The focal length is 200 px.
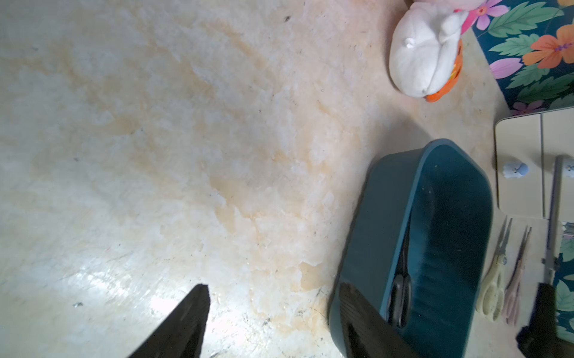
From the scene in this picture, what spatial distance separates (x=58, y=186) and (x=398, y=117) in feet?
1.12

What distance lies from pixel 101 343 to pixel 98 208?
0.09 m

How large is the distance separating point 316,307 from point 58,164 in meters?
0.25

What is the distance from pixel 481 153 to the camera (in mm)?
364

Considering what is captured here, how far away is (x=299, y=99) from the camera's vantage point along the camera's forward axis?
201mm

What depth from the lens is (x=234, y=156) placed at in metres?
0.18

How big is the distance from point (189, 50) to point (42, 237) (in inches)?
6.15

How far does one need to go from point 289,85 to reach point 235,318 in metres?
0.21

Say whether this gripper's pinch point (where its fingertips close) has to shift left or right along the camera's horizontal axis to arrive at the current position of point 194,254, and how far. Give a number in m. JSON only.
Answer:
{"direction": "left", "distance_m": 0.069}

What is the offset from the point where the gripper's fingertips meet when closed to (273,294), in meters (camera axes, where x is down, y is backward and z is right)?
(0.055, -0.100, -0.005)

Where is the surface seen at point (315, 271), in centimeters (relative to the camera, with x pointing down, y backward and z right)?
(9.3, -21.6, 4.0)

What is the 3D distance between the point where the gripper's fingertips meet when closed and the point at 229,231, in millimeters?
92

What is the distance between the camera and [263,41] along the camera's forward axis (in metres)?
0.18

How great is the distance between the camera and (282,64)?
193 mm

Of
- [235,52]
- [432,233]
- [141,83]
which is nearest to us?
[141,83]

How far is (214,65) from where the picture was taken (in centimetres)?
16.7

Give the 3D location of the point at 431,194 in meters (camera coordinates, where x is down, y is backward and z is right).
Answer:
(0.019, -0.286, 0.219)

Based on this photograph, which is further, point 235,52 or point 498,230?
point 498,230

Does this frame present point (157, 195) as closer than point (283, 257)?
Yes

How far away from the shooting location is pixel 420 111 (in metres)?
0.28

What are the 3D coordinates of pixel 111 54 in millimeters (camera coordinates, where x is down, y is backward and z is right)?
(-82, -139, -116)

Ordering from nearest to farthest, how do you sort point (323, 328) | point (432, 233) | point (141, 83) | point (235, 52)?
1. point (141, 83)
2. point (235, 52)
3. point (323, 328)
4. point (432, 233)

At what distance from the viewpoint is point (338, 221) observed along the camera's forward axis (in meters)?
0.23

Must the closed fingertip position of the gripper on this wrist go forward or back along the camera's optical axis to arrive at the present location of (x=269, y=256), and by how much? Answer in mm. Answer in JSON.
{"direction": "forward", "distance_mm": 97}

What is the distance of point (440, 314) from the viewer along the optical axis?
247 mm

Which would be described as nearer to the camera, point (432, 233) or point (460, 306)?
point (460, 306)

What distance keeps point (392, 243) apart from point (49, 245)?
0.25 metres
